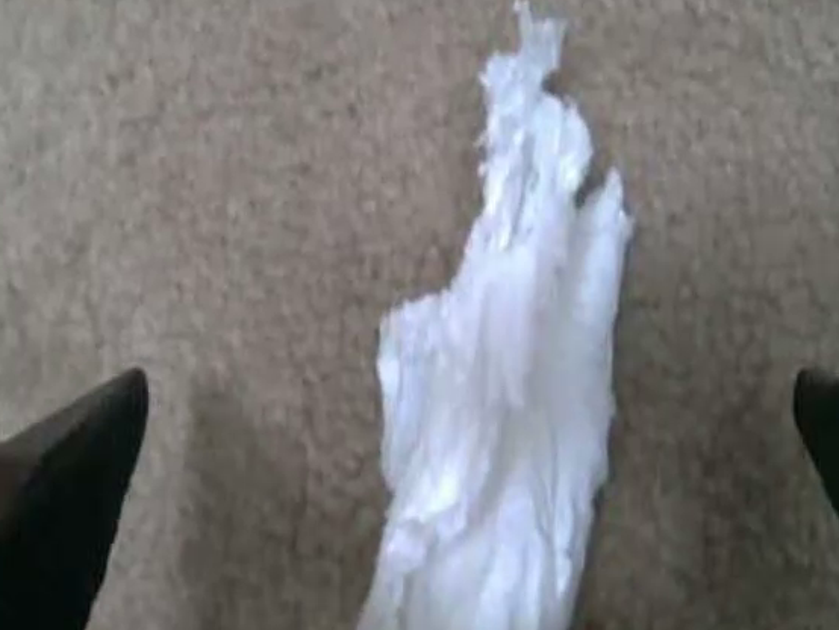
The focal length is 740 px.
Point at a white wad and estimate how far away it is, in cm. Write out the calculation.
Location: (486, 509)
Edges: (382, 430), (606, 479)
Apparent span = √((606 - 382)² + (479 - 430)²) = 229 px
Physical span ≈ 4.0 cm
Distance from the camera = focal length · physical span / apparent span = 740 · 4.0 / 229 = 12.9 cm
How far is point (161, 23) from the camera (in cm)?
14.8
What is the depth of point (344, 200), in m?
0.141
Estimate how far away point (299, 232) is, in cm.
14.1
